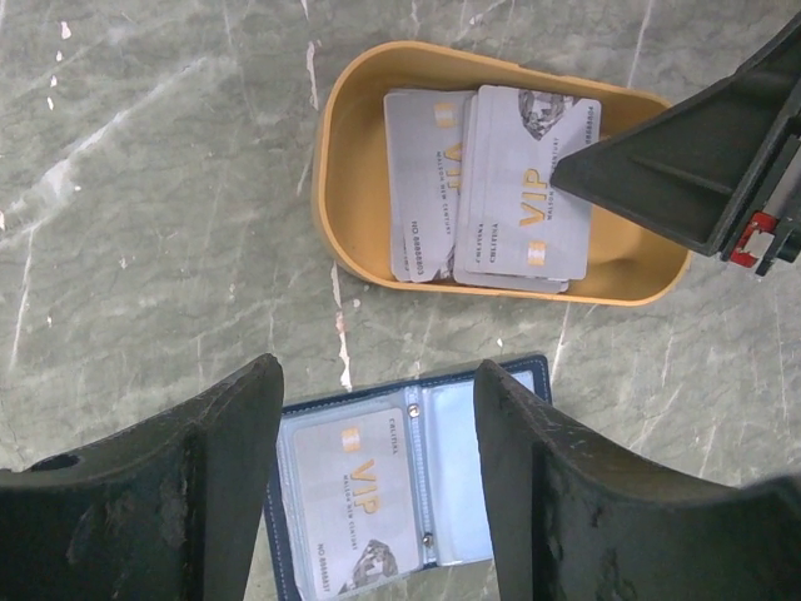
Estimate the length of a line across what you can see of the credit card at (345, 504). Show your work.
True size ≈ 5.4 cm
Endpoints: (302, 510), (411, 496)
Size in the image = √((411 − 302)² + (510 − 496)²) = 110 px
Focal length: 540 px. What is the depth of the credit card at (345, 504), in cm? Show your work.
Distance from the camera = focal length × true size ÷ size in the image = 540 × 5.4 ÷ 110 = 26.5 cm
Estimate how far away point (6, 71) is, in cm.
21.7
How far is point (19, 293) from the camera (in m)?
0.22
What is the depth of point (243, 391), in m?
0.11
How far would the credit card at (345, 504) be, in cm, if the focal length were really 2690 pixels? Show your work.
Distance from the camera = focal length × true size ÷ size in the image = 2690 × 5.4 ÷ 110 = 132.1 cm
